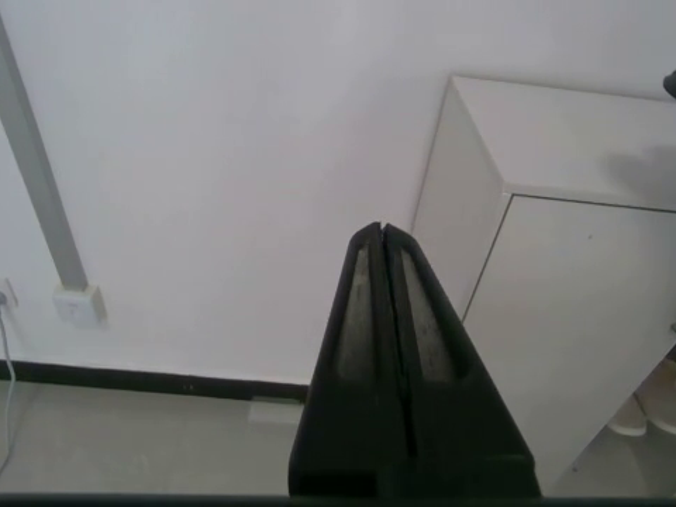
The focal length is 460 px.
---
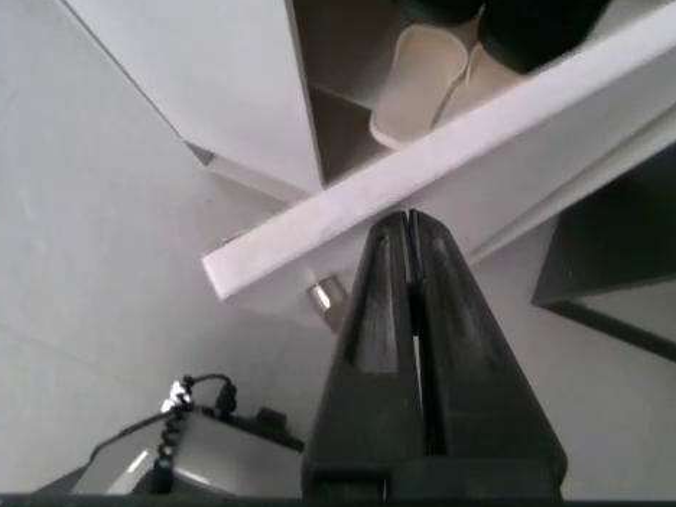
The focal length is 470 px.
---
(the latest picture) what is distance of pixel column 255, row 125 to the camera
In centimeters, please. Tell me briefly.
The depth is 65.4 cm.
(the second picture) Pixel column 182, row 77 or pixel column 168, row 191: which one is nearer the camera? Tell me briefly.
pixel column 182, row 77
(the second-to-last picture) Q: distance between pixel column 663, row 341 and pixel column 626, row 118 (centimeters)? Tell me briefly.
About 24.0 cm apart.
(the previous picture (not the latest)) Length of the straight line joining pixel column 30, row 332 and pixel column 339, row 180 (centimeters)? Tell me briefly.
Roughly 69.4 cm in a straight line.
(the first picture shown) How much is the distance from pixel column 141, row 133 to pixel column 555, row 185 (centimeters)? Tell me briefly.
It's about 52.7 cm.
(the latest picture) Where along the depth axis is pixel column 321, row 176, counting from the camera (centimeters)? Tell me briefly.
Roughly 76.5 cm from the viewpoint.
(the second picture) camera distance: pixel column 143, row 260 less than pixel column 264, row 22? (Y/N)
N.
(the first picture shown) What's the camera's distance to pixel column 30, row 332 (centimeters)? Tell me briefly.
90.0 cm.
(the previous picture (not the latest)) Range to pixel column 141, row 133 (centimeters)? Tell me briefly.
I'd say 63.0 cm.
